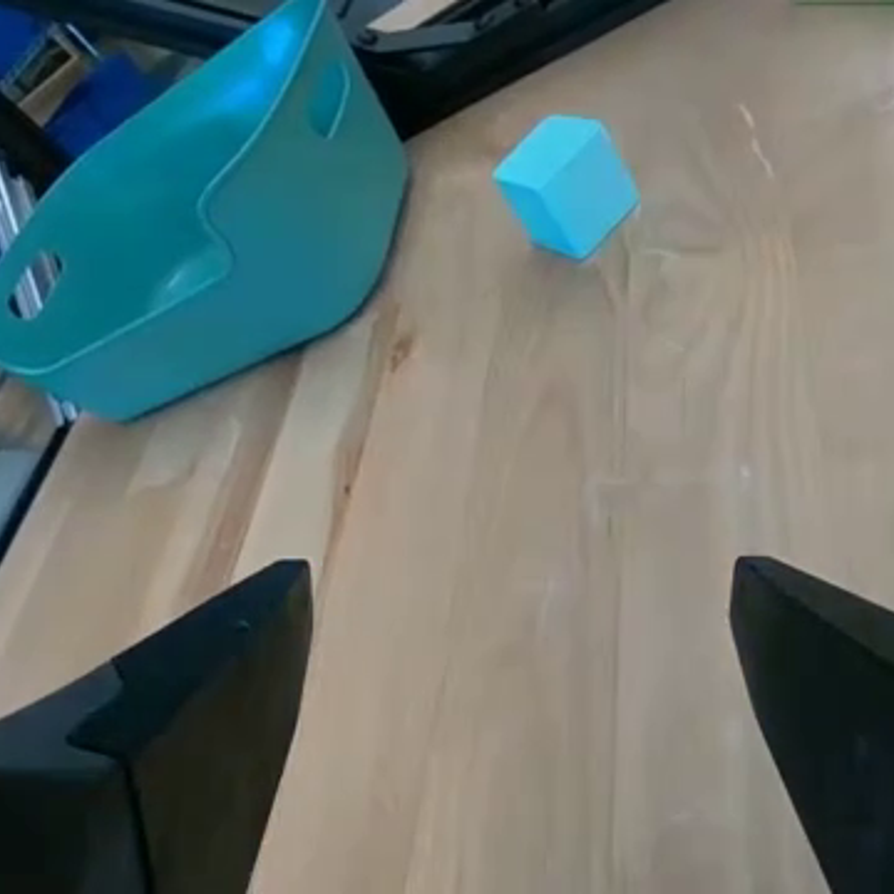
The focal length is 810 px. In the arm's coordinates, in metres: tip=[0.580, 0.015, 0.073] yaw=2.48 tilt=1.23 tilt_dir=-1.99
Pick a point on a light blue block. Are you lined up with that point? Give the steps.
Light blue block: pixel (567, 185)
Where the gripper would land if lowered straight down: (711, 767)
Offset right in the image ≈ 0.008 m, after correcting for the viewing angle (in raw pixels, the point is left of the landing spot)
Offset up in the image ≈ 0.165 m
Image right, in the arm's axes = (cos(yaw), sin(yaw)) = (cos(2.48), sin(2.48)) = (-0.789, 0.614)
Image up, in the arm's axes = (-sin(yaw), cos(yaw)) = (-0.614, -0.789)
Move = offset right × image right + offset up × image up = 0.008 × (-0.789, 0.614) + 0.165 × (-0.614, -0.789) = (-0.108, -0.125) m
New position = tip + move = (0.580, 0.015) + (-0.108, -0.125) = (0.472, -0.110) m
Length of the move = √((-0.108)² + (-0.125)²) = 0.165 m
Lined up (within 0.02 m)? 0.165 ≥ 0.02, so no
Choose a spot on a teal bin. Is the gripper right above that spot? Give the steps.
Teal bin: pixel (212, 224)
Where the gripper would land if lowered straight down: (711, 767)
Offset right in the image ≈ -0.099 m
Offset up in the image ≈ 0.180 m
Image right, in the arm's axes = (cos(yaw), sin(yaw)) = (cos(2.48), sin(2.48)) = (-0.789, 0.614)
Image up, in the arm's axes = (-sin(yaw), cos(yaw)) = (-0.614, -0.789)
Move = offset right × image right + offset up × image up = -0.099 × (-0.789, 0.614) + 0.180 × (-0.614, -0.789) = (-0.032, -0.203) m
New position = tip + move = (0.580, 0.015) + (-0.032, -0.203) = (0.548, -0.188) m
Length of the move = √((-0.032)² + (-0.203)²) = 0.206 m
Lined up (within 0.02 m)? 0.206 ≥ 0.02, so no
